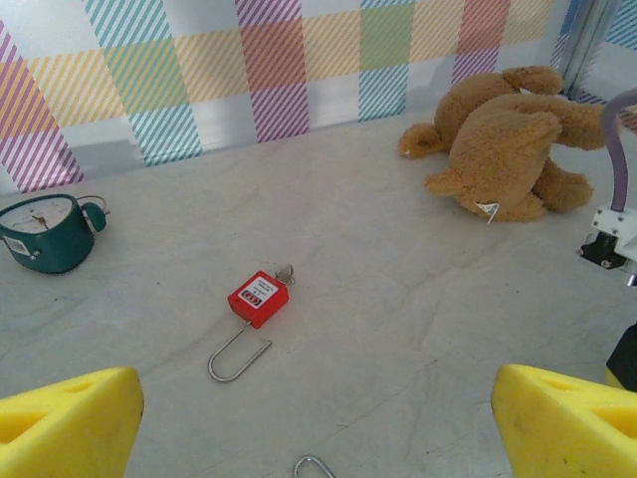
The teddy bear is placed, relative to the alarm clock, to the right in this shot.
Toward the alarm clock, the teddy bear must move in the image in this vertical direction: down.
